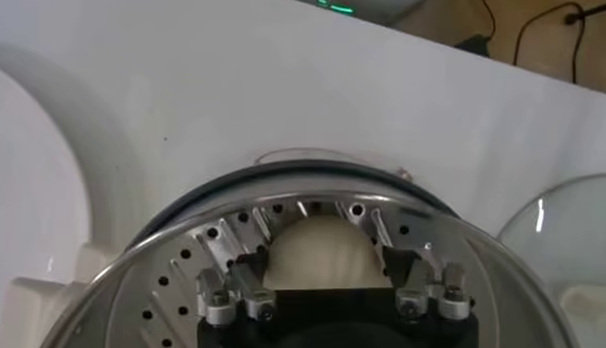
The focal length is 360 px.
The photo places the plate at pixel x=23, y=204 at a depth of 36.5 centimetres.
The photo places the point at x=206, y=78 at a depth of 35.7 centimetres.
In terms of distance to the camera, between the point at x=25, y=86 and the point at x=364, y=196 the larger belongs to the point at x=25, y=86.
The distance between the lens and the point at x=169, y=4 is 34.4 centimetres.
The plate at pixel x=23, y=204 and the point at x=206, y=78 sit about 22.3 centimetres from each other.
In camera coordinates, the point at x=53, y=280 has a depth of 37.3 centimetres.
distance from the point at x=169, y=4 to the point at x=60, y=239 is roughly 25.6 centimetres
By my estimate, the point at x=285, y=13 is 34.8 centimetres from the camera.
